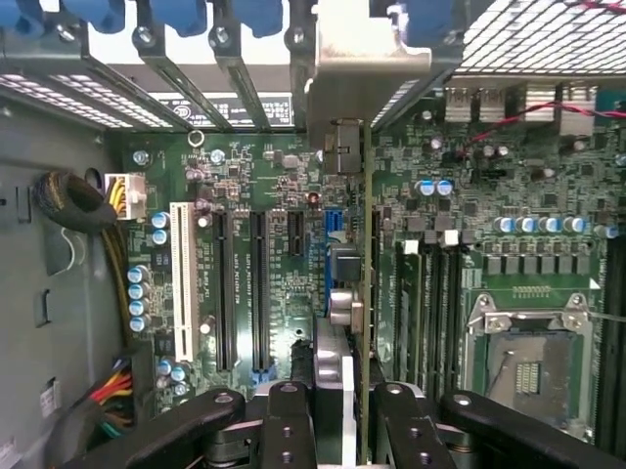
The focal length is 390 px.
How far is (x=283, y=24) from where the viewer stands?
0.10 meters

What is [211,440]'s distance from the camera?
91 millimetres

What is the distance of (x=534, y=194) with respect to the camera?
218 mm

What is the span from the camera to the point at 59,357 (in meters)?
0.17

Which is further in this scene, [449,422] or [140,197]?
[140,197]

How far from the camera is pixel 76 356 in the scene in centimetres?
17.9

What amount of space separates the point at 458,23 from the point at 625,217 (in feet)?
0.62

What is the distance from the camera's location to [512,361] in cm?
22.4

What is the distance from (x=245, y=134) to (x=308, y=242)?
6.9 centimetres

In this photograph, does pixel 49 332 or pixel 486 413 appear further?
pixel 49 332

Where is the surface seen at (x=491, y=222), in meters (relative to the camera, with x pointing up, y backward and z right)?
(0.010, -0.219, 0.102)

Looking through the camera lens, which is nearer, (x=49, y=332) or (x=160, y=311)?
(x=49, y=332)

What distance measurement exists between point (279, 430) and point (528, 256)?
188 mm

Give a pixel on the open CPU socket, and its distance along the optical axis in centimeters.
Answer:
(528, 366), 22.5 centimeters

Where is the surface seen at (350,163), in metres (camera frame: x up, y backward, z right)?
(0.024, -0.121, 0.012)

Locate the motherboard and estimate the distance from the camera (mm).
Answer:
(293, 166), 210 mm

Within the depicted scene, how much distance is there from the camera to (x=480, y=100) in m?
0.20

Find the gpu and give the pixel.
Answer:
(347, 293)

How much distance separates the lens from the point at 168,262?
21.0 cm

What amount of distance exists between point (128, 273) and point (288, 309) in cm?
8.9
